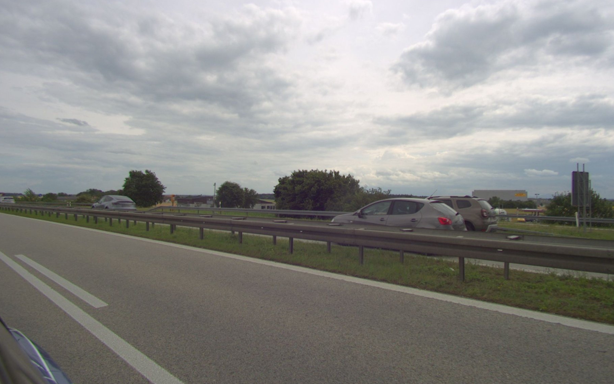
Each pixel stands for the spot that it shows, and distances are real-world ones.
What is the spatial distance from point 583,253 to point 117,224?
18.9 metres

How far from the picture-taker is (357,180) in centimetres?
3934

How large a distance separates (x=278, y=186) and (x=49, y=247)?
32.5m

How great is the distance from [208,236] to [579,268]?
991 cm

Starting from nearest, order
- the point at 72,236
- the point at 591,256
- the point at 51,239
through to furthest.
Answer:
the point at 591,256 < the point at 51,239 < the point at 72,236

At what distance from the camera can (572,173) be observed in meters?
19.8

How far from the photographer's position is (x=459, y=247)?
5.33m

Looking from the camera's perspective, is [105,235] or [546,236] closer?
[546,236]

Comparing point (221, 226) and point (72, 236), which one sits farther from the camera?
point (72, 236)

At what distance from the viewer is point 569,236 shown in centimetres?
562

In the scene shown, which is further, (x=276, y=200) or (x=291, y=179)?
(x=276, y=200)

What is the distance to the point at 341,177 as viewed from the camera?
40.1 m

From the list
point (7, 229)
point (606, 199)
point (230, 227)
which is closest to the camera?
point (230, 227)

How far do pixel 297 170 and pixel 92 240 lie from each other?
30.1 m

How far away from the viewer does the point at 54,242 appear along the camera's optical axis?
1078 cm

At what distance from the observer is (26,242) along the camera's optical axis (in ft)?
35.7

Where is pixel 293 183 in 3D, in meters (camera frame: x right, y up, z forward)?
(-1.59, 1.05, 40.35)

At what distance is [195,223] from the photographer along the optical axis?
10.4 metres

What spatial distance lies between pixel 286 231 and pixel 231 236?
182 inches

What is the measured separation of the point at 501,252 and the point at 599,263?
1086mm

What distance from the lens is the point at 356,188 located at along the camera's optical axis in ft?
126

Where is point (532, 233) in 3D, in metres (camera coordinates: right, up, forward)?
(4.59, -0.82, 6.88)

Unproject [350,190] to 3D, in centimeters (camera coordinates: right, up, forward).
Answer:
(490, 14, 3806)
